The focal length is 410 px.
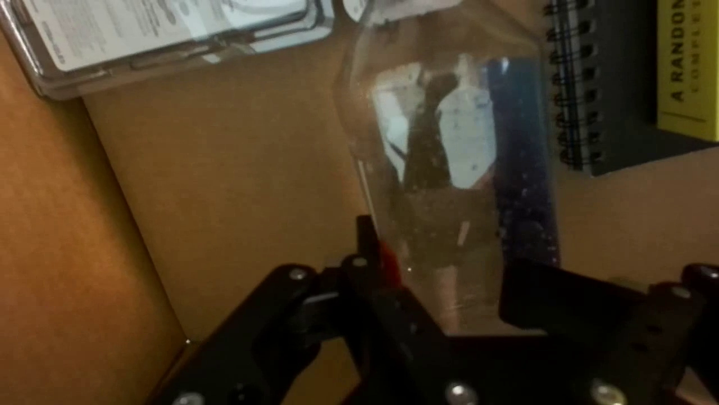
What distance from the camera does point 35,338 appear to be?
0.505ft

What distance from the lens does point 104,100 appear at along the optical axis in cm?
18.7

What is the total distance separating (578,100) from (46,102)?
0.217 metres

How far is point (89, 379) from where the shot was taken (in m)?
0.174

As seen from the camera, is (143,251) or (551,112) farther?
(143,251)

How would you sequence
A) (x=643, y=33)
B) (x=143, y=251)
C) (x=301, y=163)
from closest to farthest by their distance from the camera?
(x=643, y=33) → (x=301, y=163) → (x=143, y=251)

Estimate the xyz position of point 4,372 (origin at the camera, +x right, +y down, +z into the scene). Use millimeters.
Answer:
(-123, 58, 142)

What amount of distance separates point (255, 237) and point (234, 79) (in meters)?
0.077

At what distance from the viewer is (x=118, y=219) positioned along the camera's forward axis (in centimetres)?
20.3

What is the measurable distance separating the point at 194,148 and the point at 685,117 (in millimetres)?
196

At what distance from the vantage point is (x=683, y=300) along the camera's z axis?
0.349 feet

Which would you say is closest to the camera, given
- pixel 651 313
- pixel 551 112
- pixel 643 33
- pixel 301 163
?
pixel 651 313

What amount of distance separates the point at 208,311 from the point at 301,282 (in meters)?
0.139

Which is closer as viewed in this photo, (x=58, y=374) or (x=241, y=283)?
(x=58, y=374)

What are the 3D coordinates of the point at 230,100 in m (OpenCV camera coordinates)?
(-0.058, -0.045, 0.182)

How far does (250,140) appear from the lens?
0.188 metres

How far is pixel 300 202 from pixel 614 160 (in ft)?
0.447

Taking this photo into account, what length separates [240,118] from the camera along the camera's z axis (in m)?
0.184

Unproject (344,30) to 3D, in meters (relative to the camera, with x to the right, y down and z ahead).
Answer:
(-0.007, -0.069, 0.165)

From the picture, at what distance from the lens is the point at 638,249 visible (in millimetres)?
189

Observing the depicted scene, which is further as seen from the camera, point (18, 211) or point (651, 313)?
point (18, 211)

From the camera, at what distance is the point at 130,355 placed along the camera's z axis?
0.198 metres
